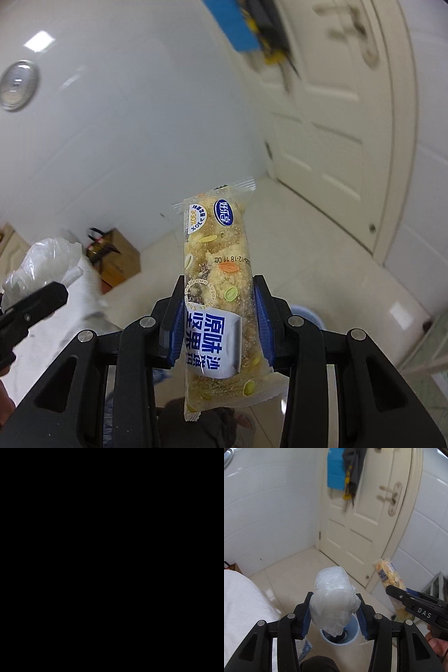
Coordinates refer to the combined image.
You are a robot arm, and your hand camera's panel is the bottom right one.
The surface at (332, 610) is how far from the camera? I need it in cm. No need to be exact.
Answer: 8 centimetres
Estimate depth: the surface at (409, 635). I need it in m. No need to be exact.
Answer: 0.04 metres
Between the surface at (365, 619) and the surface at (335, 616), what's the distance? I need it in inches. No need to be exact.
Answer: 1 inch
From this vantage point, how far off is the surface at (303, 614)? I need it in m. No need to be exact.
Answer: 0.07 metres
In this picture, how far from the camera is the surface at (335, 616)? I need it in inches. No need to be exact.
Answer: 3 inches
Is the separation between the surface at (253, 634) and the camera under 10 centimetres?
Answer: yes
